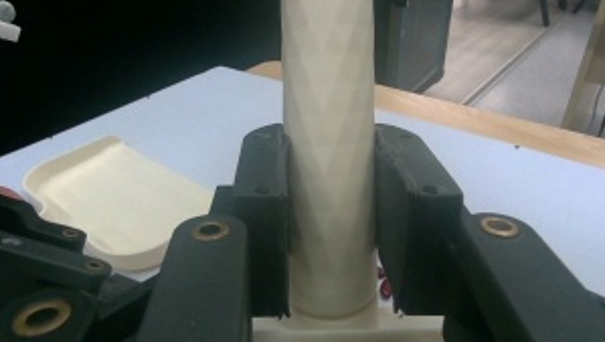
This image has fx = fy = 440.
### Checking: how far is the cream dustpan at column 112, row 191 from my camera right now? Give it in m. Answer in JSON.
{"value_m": 0.374}

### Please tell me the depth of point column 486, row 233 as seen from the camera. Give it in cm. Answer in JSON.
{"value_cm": 7.3}

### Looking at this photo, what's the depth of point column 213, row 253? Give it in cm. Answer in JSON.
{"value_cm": 6.5}

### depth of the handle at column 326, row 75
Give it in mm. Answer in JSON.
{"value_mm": 91}

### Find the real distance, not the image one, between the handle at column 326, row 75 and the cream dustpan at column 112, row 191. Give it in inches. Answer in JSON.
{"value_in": 13.0}

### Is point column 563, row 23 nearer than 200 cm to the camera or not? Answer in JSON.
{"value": false}

